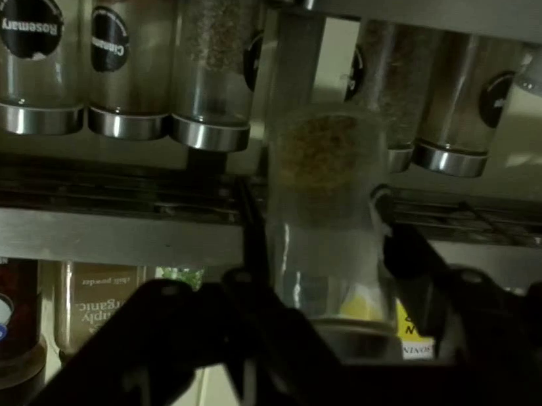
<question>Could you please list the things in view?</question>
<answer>Spice jars, metal shelves, a chili powder container, dark gripper fingers</answer>
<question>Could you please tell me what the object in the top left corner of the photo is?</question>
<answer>It is a clear spice jar with a silver lid and a round black label that reads Rosemary.</answer>
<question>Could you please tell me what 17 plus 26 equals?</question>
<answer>17 plus 26 equals 43.</answer>
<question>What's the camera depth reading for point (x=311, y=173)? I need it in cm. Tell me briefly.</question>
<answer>Measured from the camera, point (x=311, y=173) is 16.4 centimetres away.</answer>
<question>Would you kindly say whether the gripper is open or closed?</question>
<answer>The gripper is partly open, with its dark fingers on either side of a clear jar.</answer>
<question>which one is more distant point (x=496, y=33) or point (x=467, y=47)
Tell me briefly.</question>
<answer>Seen from the camera, of point (x=496, y=33) and point (x=467, y=47) the further one is point (x=467, y=47).</answer>
